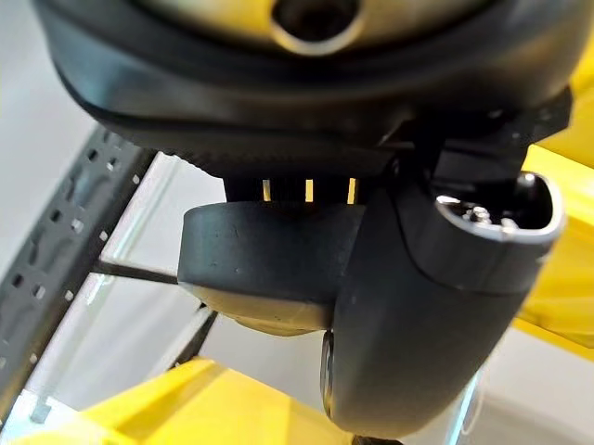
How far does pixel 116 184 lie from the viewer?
0.253 metres

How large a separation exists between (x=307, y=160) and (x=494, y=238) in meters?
0.044

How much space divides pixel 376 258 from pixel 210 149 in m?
0.046

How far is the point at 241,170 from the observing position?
8.4 centimetres

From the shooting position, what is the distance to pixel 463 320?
2.49 inches

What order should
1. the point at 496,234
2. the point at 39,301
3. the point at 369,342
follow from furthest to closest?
the point at 39,301, the point at 369,342, the point at 496,234

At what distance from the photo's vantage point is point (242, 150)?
0.205 feet

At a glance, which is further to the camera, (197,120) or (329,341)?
(329,341)

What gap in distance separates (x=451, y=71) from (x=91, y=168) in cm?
30.3

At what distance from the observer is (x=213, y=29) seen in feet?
0.146

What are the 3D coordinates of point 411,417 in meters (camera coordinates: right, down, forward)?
(0.030, 0.054, 0.084)

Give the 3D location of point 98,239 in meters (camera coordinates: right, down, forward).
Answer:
(-0.188, 0.005, 0.252)

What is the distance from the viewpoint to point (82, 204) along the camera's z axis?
0.250 metres

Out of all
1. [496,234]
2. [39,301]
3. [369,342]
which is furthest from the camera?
[39,301]

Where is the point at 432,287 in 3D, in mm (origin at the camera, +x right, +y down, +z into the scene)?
(26, 12, 61)

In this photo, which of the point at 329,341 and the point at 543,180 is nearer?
the point at 543,180

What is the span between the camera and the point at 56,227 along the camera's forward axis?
245 mm

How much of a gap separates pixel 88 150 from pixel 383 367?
1.004 feet

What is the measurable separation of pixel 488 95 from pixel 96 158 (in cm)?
30.9

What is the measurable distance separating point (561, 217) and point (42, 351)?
350 mm

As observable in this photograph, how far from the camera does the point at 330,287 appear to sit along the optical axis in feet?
0.284

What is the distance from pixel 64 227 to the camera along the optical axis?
246 millimetres

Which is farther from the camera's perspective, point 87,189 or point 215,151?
point 87,189
